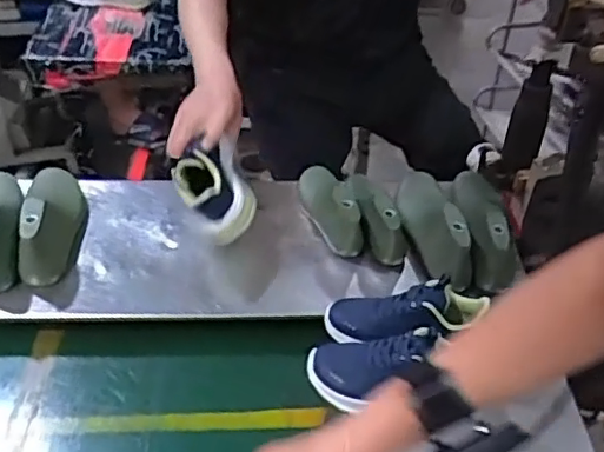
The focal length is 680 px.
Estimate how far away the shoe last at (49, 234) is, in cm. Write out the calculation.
Opposite edges: (62, 169), (33, 287)
Physical span ≈ 16.5 cm
Apparent span = √((62 - 33)² + (287 - 169)²) = 122 px
Depth = focal length × physical span / apparent span = 680 × 16.5 / 122 = 92.0 cm
